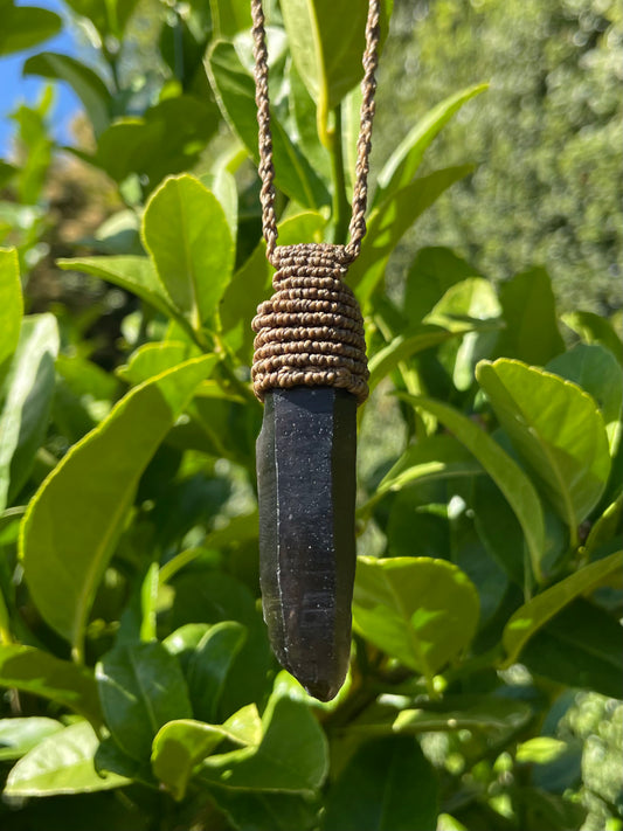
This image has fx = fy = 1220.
The real-world distance between the macrame wrapping located at (310, 324) and the pendant located at (309, 461) is approximately 0.9 inches.
The actual distance between the surface at (491, 595) and the green leaf located at (97, 498) is close to 3.6 inches.
Seen from the camera, the pendant located at (309, 461) lies at a depth of 7.8 inches.
The depth of the macrame wrapping located at (310, 324) is 8.0 inches.
Depth comparison of the surface at (95, 403) and the green leaf located at (97, 498): the farther is the surface at (95, 403).
Looking at the surface at (297, 624) and the surface at (491, 595), the camera sits closer to the surface at (297, 624).
The real-world distance between the surface at (297, 624) and the surface at (95, 403) is approximately 5.9 inches.
